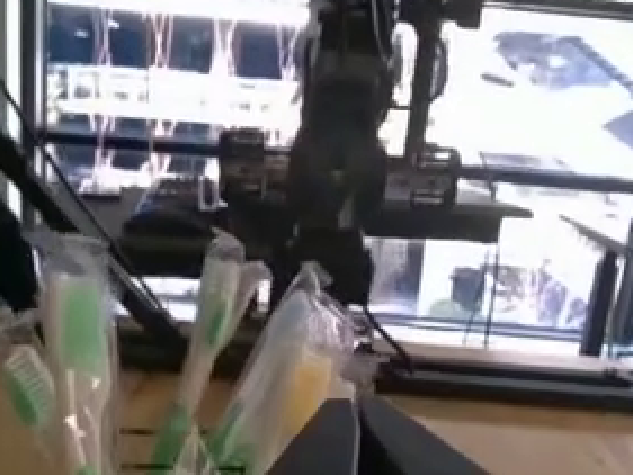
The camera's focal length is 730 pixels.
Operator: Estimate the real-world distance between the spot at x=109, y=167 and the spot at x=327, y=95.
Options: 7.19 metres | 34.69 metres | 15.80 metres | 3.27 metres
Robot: 3.27 metres
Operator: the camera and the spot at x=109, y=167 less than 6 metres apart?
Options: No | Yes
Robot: Yes
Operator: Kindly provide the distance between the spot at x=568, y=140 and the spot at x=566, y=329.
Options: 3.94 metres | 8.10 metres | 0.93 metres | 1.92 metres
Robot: 0.93 metres
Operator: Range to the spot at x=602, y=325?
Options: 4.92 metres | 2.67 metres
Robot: 2.67 metres
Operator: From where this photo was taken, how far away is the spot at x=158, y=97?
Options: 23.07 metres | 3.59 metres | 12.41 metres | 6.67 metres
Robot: 3.59 metres
